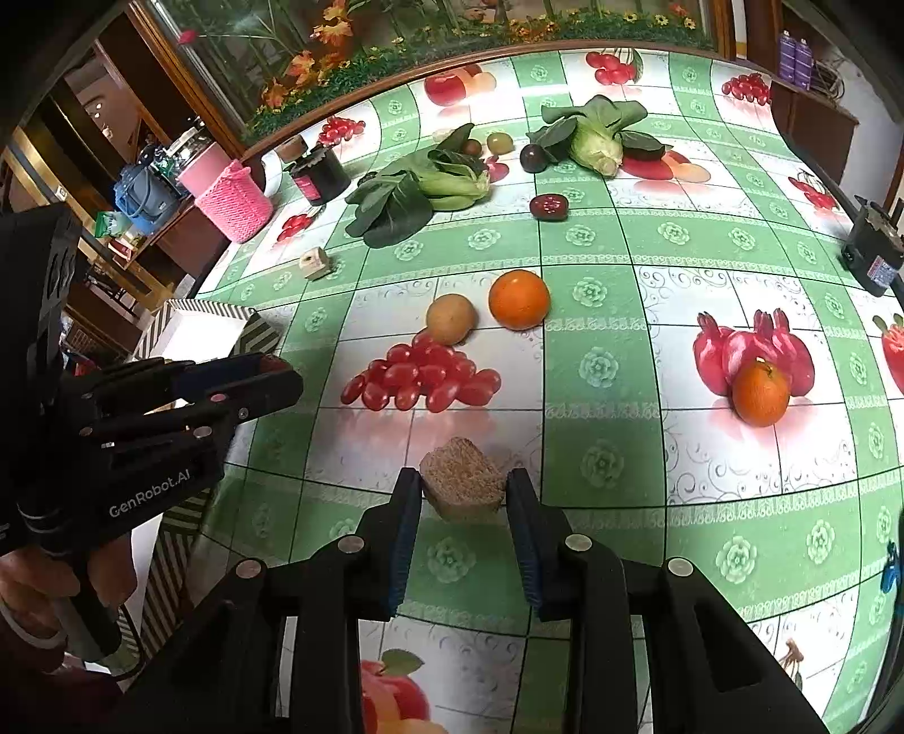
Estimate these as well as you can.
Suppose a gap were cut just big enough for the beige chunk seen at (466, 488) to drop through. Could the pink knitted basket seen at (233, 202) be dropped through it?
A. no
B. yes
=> A.
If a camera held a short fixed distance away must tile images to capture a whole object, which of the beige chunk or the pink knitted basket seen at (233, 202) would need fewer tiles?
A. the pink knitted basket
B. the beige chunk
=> B.
